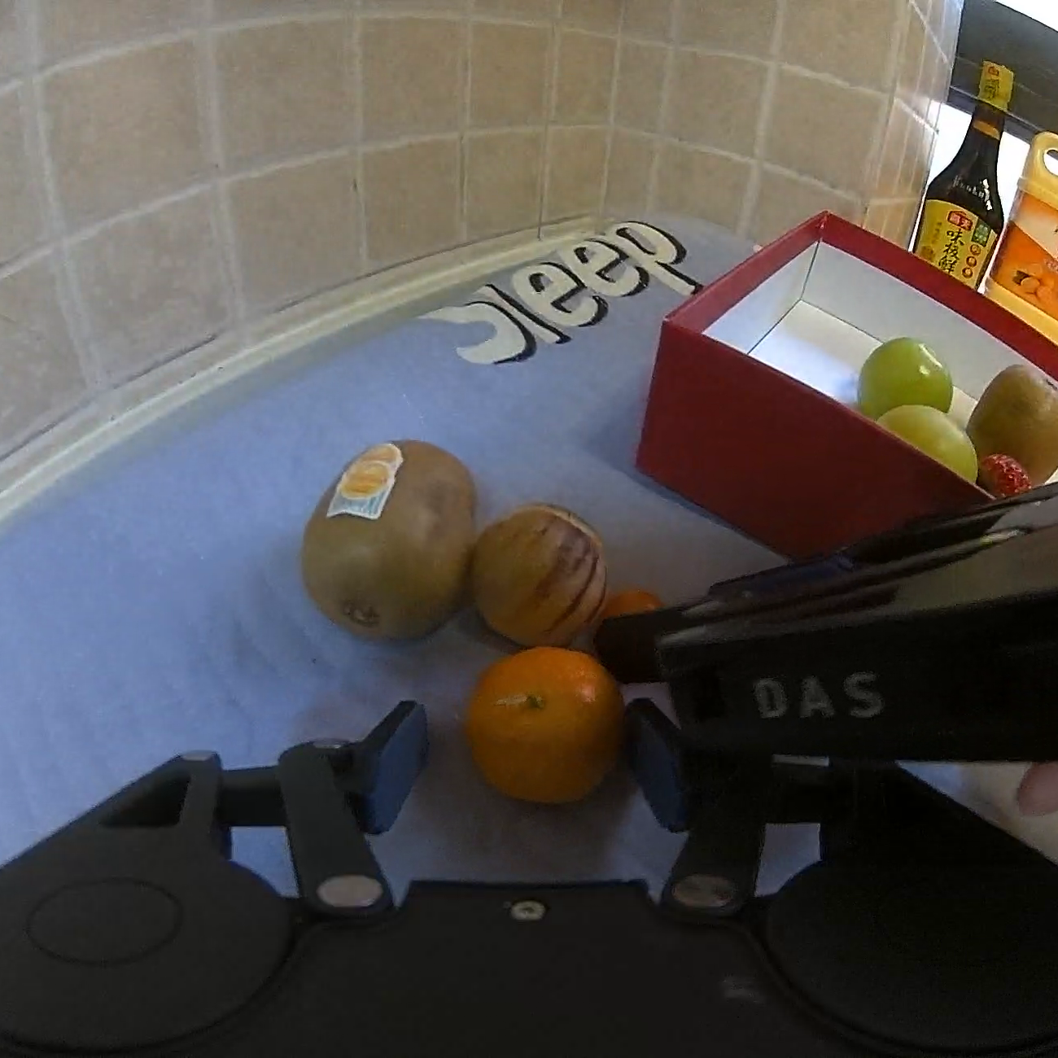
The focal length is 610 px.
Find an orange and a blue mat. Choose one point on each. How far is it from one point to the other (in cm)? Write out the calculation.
Orange: at (545, 723), depth ≈ 12.7 cm
Blue mat: at (118, 619), depth ≈ 16.7 cm
Gap across the image ≈ 14.1 cm
Depth gap = 16.7 − 12.7 = 4.0 cm
Total distance = √(gap across the image² + depth gap²) = √(14.1² + 4.0²) = 14.7 cm
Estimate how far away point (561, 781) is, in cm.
12.8
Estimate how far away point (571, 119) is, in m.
0.327
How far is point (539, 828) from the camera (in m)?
0.144
